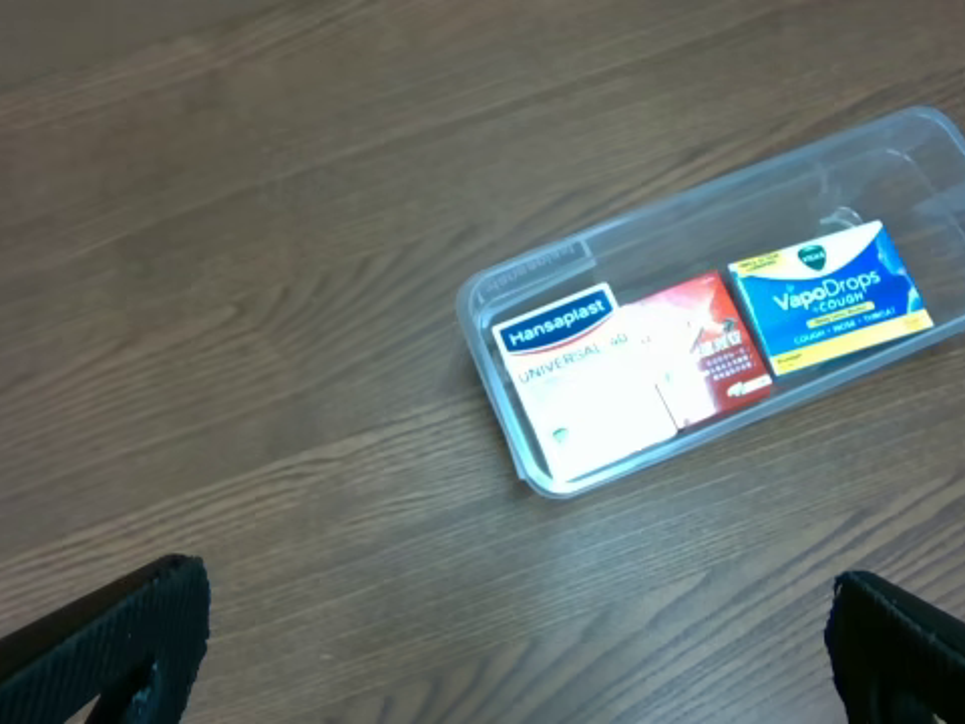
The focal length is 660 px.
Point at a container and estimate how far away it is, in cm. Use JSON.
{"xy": [895, 171], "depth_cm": 43.3}
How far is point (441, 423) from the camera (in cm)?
44.1
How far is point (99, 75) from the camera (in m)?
0.529
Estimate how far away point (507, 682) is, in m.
0.395
